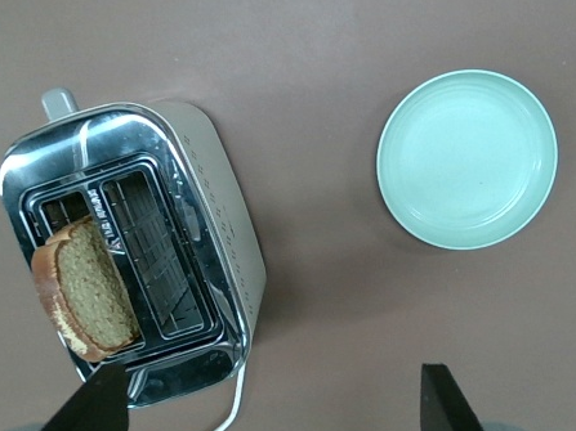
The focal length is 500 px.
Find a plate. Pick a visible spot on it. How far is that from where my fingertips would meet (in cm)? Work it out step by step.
Where the fingertips would meet: pixel (275, 374), depth ≈ 16.4 cm
Plate: pixel (467, 151), depth ≈ 55.9 cm
Forward = object depth - fingertip depth = 55.9 - 16.4 = 39.5 cm
Right of the fingertips ≈ 19.0 cm
Down from the fingertips ≈ -10.1 cm
Total distance = √(forward² + right² + down²) = √(39.5² + 19.0² + (-10.1)²) = 45.0 cm
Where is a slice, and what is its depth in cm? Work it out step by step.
Position in the image: (80, 288)
Opposite edges: (55, 235), (110, 353)
Apparent size = √((110 - 55)² + (353 - 235)²) = 130 px
Actual size ≈ 10.0 cm
Distance from the camera = focal length × actual size / apparent size = 500 × 10.0 / 130 = 38.5 cm
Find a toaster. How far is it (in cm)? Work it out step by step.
Position in the image: (143, 167)
Opposite edges: (86, 109), (198, 389)
Apparent size = √((198 - 86)² + (389 - 109)²) = 302 px
Actual size ≈ 24.6 cm
Distance from the camera = focal length × actual size / apparent size = 500 × 24.6 / 302 = 40.7 cm
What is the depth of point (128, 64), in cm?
54.7
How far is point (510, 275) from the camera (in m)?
0.592
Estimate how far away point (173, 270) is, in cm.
41.8
